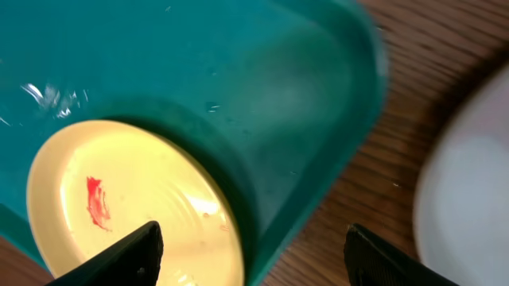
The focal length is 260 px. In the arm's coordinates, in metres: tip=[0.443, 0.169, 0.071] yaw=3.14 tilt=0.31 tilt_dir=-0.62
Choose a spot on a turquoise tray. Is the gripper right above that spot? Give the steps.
Turquoise tray: at (246, 76)
Where the gripper would land: (282, 169)
Gap right in the picture ≈ -0.023 m
Gap up in the picture ≈ 0.057 m
Picture right, in the arm's axes = (cos(yaw), sin(yaw)) = (cos(3.14), sin(3.14)) = (-1.000, 0.002)
Picture up, in the arm's axes = (-sin(yaw), cos(yaw)) = (-0.002, -1.000)
Move = gap right * picture right + gap up * picture up = -0.023 * (-1.000, 0.002) + 0.057 * (-0.002, -1.000) = (0.023, -0.057) m
Goal = tip + move = (0.443, 0.169) + (0.023, -0.057) = (0.466, 0.112) m
Distance to move = sqrt(0.023^2 + (-0.057)^2) = 0.061 m
Lined up (within 0.02 m)? 0.061 >= 0.02, so no
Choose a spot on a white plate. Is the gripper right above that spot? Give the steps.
White plate: at (462, 198)
Where the gripper would land: (282, 169)
Gap right in the picture ≈ 0.097 m
Gap up in the picture ≈ -0.004 m
Picture right, in the arm's axes = (cos(yaw), sin(yaw)) = (cos(3.14), sin(3.14)) = (-1.000, 0.002)
Picture up, in the arm's axes = (-sin(yaw), cos(yaw)) = (-0.002, -1.000)
Move = gap right * picture right + gap up * picture up = 0.097 * (-1.000, 0.002) + (-0.004) * (-0.002, -1.000) = (-0.097, 0.004) m
Goal = tip + move = (0.443, 0.169) + (-0.097, 0.004) = (0.346, 0.173) m
Distance to move = sqrt((-0.097)^2 + 0.004^2) = 0.097 m
Lined up (within 0.02 m)? 0.097 >= 0.02, so no
